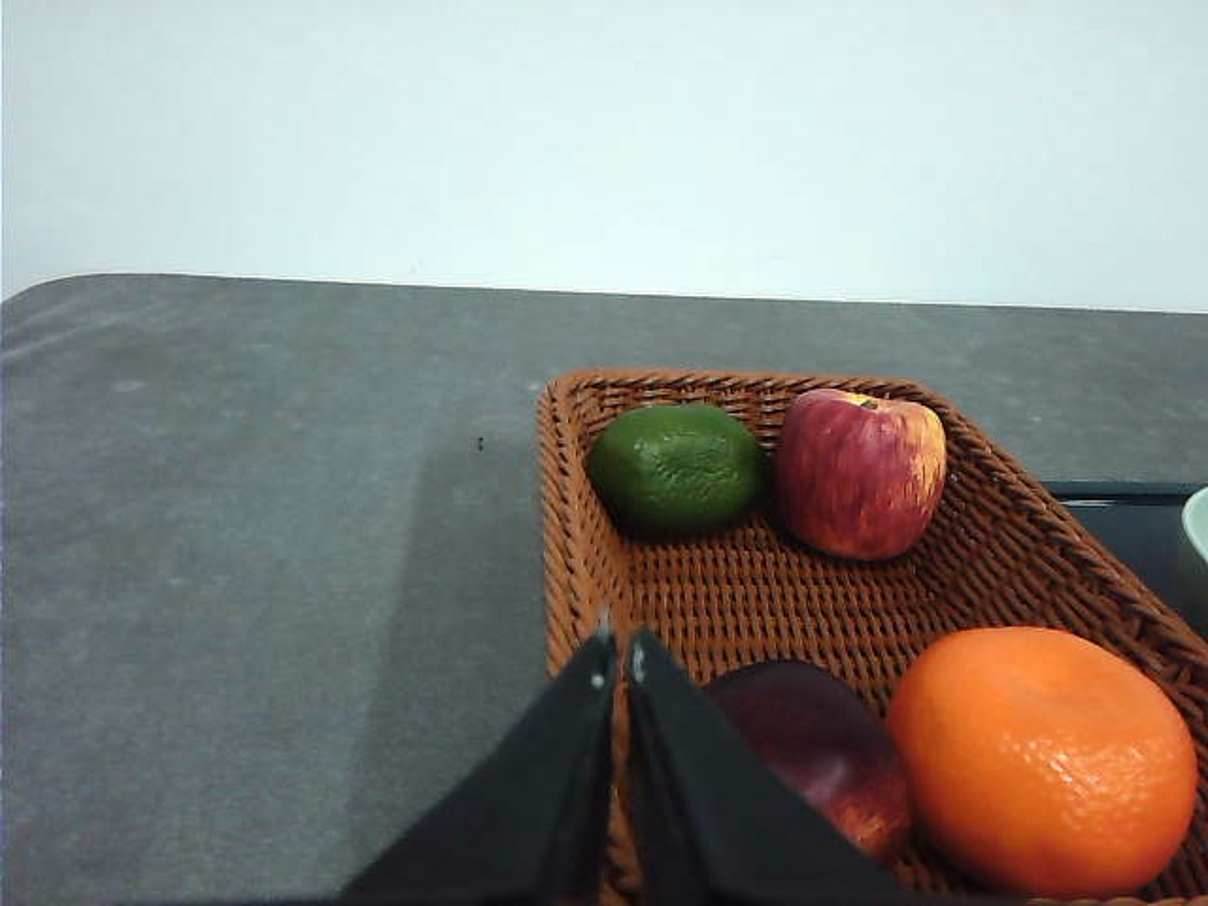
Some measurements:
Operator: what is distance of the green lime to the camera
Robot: It's about 354 millimetres away.
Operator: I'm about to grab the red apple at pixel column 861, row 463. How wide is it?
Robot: I'd say 67 millimetres.
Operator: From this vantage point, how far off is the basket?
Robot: The depth is 350 millimetres.
